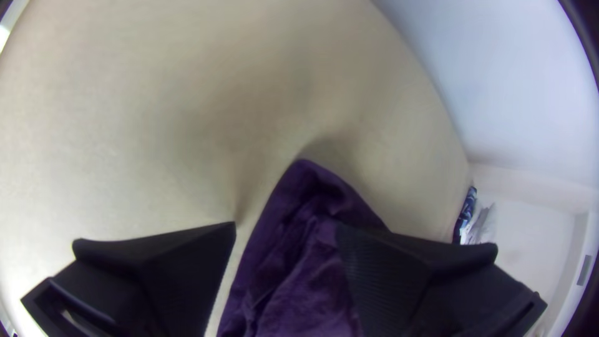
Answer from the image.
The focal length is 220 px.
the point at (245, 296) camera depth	124 mm
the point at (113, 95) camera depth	74 mm
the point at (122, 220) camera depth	84 mm
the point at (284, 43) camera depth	118 mm
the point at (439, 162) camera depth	295 mm
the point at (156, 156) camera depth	91 mm
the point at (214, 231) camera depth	81 mm
